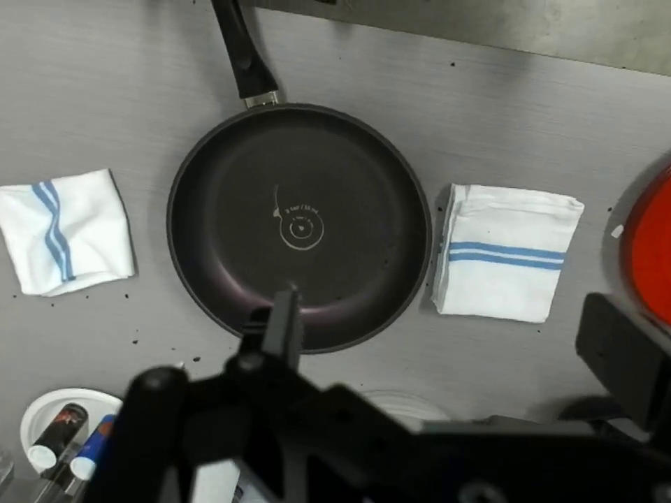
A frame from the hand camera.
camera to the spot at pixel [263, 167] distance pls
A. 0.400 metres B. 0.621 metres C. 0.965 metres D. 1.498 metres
B.

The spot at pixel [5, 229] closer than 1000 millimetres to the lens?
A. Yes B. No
A.

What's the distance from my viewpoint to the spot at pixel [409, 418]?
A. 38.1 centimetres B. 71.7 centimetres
B.

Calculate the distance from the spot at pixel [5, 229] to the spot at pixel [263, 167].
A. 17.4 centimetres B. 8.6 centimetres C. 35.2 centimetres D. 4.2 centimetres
C.

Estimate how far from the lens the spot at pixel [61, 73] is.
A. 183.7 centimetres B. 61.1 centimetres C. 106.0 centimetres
B.

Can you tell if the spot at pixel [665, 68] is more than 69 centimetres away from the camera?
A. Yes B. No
A.

